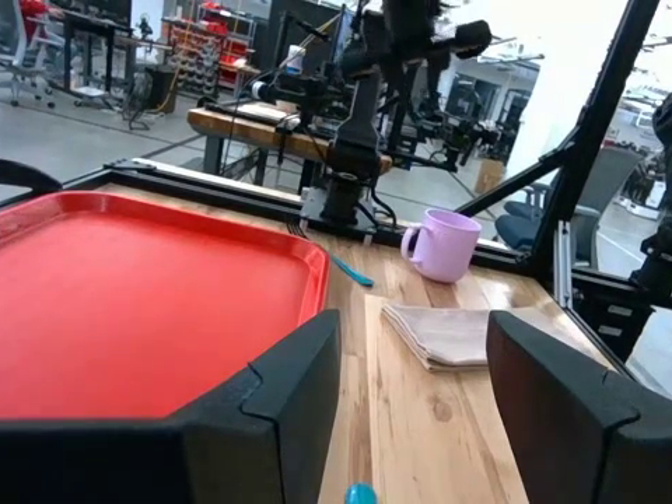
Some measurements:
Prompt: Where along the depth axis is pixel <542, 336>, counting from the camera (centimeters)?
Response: 8.5 cm

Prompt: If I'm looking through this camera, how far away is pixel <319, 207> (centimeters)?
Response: 77.9 cm

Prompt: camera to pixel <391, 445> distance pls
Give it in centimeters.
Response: 33.3 cm

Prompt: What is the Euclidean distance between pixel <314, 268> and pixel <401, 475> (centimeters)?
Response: 31.5 cm

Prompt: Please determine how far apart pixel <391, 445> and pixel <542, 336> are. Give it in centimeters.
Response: 27.8 cm

